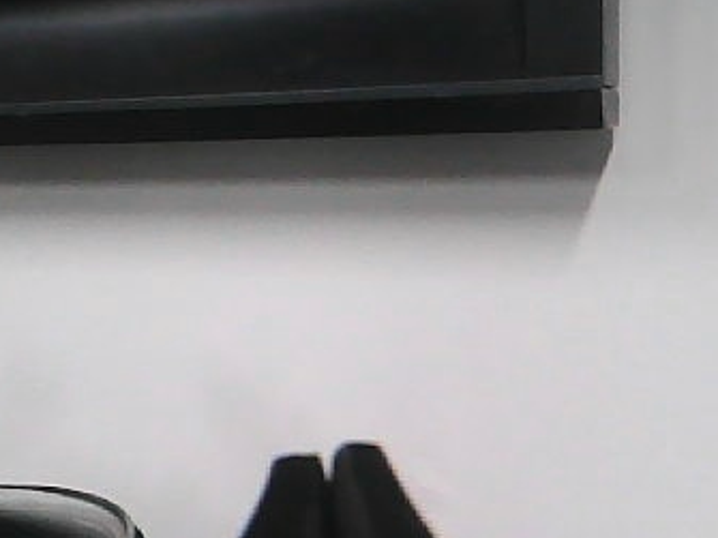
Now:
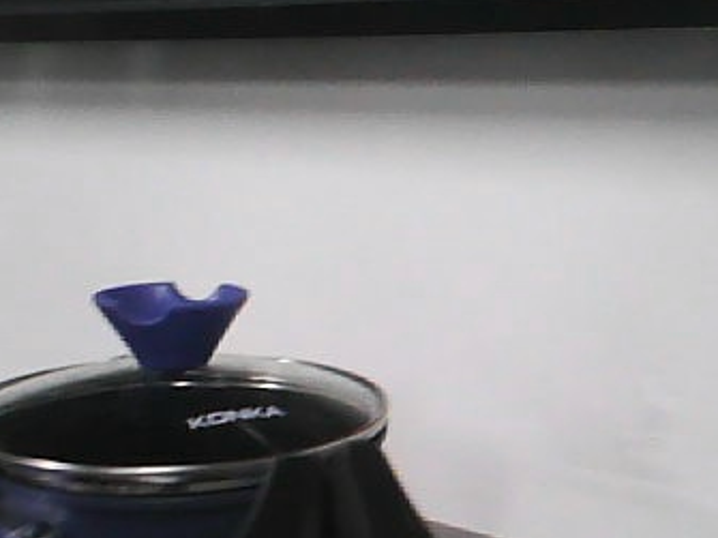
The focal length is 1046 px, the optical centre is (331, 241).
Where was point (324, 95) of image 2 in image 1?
[93, 198]
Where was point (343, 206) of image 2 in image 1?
[119, 310]
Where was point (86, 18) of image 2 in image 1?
out of view
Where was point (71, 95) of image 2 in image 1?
out of view
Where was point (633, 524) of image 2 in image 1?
out of view
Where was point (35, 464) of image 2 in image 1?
out of view
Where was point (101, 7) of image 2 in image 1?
out of view
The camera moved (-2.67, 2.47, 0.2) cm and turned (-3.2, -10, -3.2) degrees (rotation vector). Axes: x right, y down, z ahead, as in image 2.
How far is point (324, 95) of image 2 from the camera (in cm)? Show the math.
Match in image 1: (93, 198)
Lens distortion: small
Without the rotation = (93, 198) rotated by (3.2, 10, 3.2) degrees = (283, 133)
Shift in x = 283 − 324 = -41 px
Pixels from centre = 283 − 331 = -48 px
Depth = (focal length × move right − pixels from centre × move ahead) ÷ shift = (1046 × (-2.67) − (-48) × 0.2) ÷ (-41) = (-2792.82 − (-9.6)) ÷ (-41) = -2783.22 ÷ (-41) = 67.9 cm
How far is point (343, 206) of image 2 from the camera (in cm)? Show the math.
Match in image 1: (119, 310)
Lens distortion: small
Without the rotation = (119, 310) rotated by (3.2, 10, 3.2) degrees = (303, 244)
Shift in x = 303 − 343 = -40 px
Pixels from centre = 303 − 331 = -28 px
Depth = (focal length × move right − pixels from centre × move ahead) ÷ shift = (1046 × (-2.67) − (-28) × 0.2) ÷ (-40) = (-2792.82 − (-5.6)) ÷ (-40) = -2787.22 ÷ (-40) = 69.7 cm
